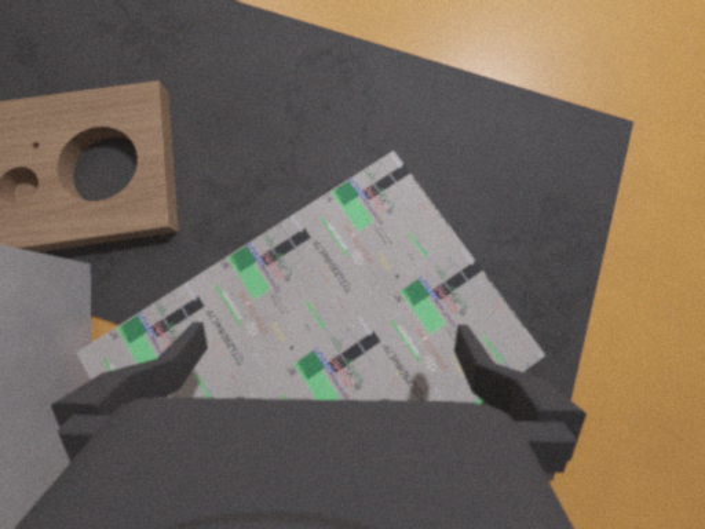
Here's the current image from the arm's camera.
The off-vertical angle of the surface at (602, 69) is 90°.
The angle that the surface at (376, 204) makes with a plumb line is 90°.
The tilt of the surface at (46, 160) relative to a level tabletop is 0°.
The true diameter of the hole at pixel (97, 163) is 4.5 cm.
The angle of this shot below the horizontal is 81°.
